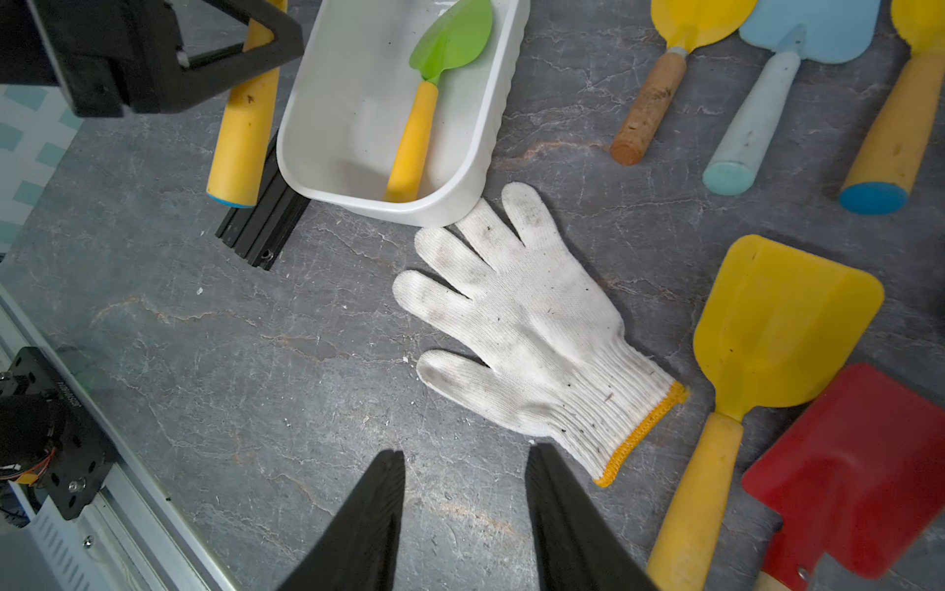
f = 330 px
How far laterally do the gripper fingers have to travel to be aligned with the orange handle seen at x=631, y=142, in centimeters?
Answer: Roughly 11 cm to the right for the orange handle seen at x=631, y=142.
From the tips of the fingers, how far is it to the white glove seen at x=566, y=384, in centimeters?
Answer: Estimated at 14 cm.
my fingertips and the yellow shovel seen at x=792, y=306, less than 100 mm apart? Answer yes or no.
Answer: no
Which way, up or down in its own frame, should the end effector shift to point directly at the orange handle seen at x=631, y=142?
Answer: In the gripper frame, pointing straight at the orange handle seen at x=631, y=142 requires the gripper to move up.
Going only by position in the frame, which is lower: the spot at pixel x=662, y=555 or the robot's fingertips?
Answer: The spot at pixel x=662, y=555 is lower in the frame.
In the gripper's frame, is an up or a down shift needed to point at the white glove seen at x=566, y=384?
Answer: In gripper coordinates, the vertical direction toward the white glove seen at x=566, y=384 is down.
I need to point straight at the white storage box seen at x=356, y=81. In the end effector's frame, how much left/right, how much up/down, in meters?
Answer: The sideways and vertical offset from the gripper's axis to the white storage box seen at x=356, y=81 is 0.11 m to the left and 0.11 m up.
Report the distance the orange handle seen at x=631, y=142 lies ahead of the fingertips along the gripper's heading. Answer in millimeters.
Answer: That'd be 175 mm.
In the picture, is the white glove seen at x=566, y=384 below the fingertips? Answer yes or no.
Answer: No.
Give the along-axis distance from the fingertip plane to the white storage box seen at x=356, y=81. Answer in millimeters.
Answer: Still 298 mm.
